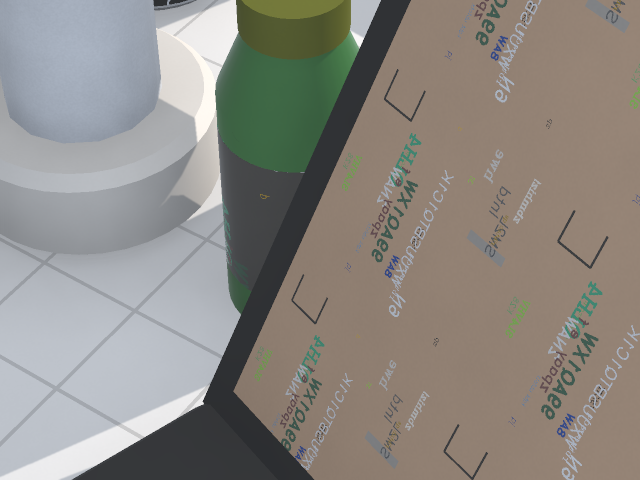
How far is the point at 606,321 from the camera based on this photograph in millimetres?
331

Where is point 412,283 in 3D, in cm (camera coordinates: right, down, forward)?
(2.3, 1.1, 37.0)

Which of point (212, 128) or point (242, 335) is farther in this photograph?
point (212, 128)

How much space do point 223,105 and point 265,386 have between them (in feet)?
0.251

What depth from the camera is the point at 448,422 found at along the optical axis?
364mm

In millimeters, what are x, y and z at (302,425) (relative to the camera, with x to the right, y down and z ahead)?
(-5, 49, 399)

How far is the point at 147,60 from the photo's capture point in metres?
0.463

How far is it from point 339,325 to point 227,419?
53mm

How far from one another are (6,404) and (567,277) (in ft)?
0.601

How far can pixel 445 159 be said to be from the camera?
360mm

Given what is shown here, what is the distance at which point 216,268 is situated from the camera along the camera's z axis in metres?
0.478

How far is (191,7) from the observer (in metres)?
0.572

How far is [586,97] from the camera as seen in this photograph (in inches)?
13.06

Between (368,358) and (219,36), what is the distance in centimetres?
21.3

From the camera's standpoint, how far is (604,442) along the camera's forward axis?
1.092ft

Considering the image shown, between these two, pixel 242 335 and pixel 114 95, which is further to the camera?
pixel 114 95

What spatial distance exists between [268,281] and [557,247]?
0.095 meters

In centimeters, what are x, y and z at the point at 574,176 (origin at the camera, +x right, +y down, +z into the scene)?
(5.6, -1.4, 33.5)

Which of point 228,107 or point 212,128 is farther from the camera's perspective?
point 212,128

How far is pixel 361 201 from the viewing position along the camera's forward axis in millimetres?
380

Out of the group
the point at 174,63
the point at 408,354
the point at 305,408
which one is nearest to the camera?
the point at 408,354

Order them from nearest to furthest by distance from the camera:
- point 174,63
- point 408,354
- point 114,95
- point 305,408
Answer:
point 408,354 → point 305,408 → point 114,95 → point 174,63

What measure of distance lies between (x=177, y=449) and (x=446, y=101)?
0.413 ft
